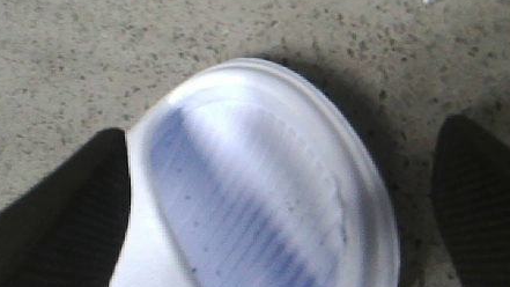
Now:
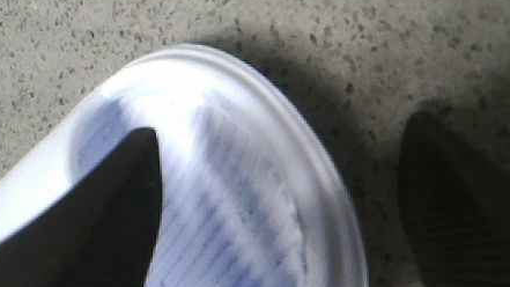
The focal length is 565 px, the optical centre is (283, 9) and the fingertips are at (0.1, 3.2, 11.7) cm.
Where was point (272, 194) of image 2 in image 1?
[316, 181]
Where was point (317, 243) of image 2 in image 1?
[355, 225]
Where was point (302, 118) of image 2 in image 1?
[344, 118]
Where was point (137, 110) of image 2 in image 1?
[197, 117]
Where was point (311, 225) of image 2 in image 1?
[350, 208]
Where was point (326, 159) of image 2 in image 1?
[366, 154]
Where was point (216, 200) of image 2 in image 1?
[267, 193]
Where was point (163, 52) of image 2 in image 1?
[220, 66]
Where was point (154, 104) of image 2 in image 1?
[213, 111]
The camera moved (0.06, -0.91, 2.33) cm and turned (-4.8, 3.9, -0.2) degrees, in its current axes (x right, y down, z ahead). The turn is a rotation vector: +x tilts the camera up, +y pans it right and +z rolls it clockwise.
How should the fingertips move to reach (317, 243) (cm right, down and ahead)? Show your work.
Same point in image 1: (355, 225)
Lens distortion: small
Without the rotation = (355, 225) rotated by (4.8, -3.9, 0.2) degrees = (314, 171)
Shift in y = 171 - 243 = -72 px
Pixels from centre = 171 - 9 = 162 px
Depth = (focal length * move down - pixels from centre * move ahead) / shift = (565 * (-0.91) - 162 * 2.33) / (-72) = (-514.15 - 377.46) / (-72) = -891.61 / (-72) = 12.4 cm
Right of the camera = (x - centre x) * depth / focal length = (317 - 283) * 12.4 / 565 = 0.7 cm
Down from the camera = (y - centre y) * depth / focal length = (243 - 9) * 12.4 / 565 = 5.1 cm
From the fingertips = (right, down, depth) - fingertips = (0.7, 5.1, 12.4) - (0.1, 3.2, 11.7) = (0.6, 1.9, 0.7) cm
If I closed now, would that point be between the fingertips? no
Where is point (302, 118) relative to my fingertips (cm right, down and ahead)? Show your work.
Same point in image 1: (344, 118)
Lens distortion: small
Without the rotation = (344, 118) rotated by (4.8, -3.9, 0.2) degrees = (304, 69)
Shift in y = 69 - 118 = -49 px
Pixels from centre = 69 - 9 = 60 px
Depth = (focal length * move down - pixels from centre * move ahead) / shift = (565 * (-0.91) - 60 * 2.33) / (-49) = (-514.15 - 139.8) / (-49) = -653.95 / (-49) = 13.3 cm
Right of the camera = (x - centre x) * depth / focal length = (302 - 283) * 13.3 / 565 = 0.4 cm
Down from the camera = (y - centre y) * depth / focal length = (118 - 9) * 13.3 / 565 = 2.6 cm
From the fingertips = (right, down, depth) - fingertips = (0.4, 2.6, 13.3) - (0.1, 3.2, 11.7) = (0.3, -0.6, 1.6) cm
If I closed now, would that point be between the fingertips? no
